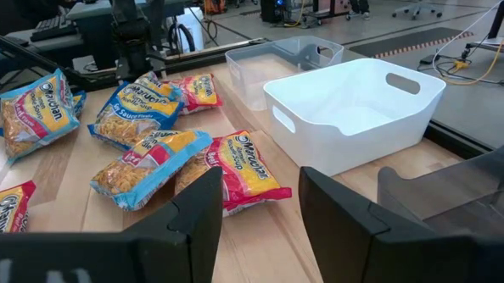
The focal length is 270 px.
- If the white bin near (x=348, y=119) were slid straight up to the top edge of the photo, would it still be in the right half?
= yes
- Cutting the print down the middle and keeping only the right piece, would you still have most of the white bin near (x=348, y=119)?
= yes
